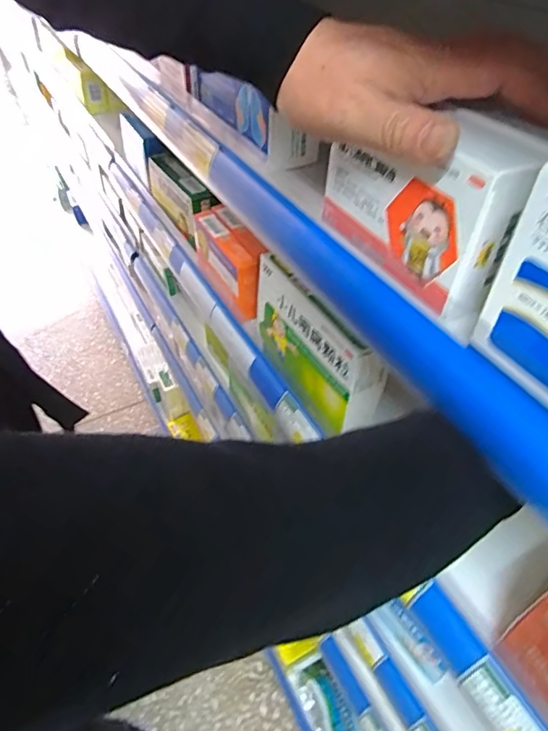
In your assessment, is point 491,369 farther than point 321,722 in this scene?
No

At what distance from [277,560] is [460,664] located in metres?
0.235

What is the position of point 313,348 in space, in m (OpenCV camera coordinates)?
(0.033, -0.015, 0.422)

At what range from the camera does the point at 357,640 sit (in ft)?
1.741

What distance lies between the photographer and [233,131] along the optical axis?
0.413m

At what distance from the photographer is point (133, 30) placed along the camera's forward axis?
0.275 metres

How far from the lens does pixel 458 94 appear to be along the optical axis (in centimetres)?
24.7

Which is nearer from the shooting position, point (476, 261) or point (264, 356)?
point (476, 261)

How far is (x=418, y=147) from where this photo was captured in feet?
0.740

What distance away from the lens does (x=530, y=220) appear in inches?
7.73

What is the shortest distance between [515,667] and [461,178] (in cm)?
29.7

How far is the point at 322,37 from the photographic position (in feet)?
0.816

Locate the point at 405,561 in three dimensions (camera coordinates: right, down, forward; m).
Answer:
(0.061, 0.091, 0.233)

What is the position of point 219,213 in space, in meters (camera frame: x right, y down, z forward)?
(-0.066, -0.184, 0.591)

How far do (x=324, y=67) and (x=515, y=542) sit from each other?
0.346 metres

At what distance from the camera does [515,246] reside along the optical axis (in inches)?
8.15

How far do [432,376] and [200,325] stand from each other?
2.139 feet

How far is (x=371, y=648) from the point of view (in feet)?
1.698

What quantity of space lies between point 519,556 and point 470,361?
0.213m

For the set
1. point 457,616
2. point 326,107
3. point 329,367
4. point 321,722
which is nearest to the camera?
point 326,107

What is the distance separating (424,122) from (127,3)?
172 millimetres

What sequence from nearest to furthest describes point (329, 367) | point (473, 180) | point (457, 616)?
point (473, 180) → point (457, 616) → point (329, 367)
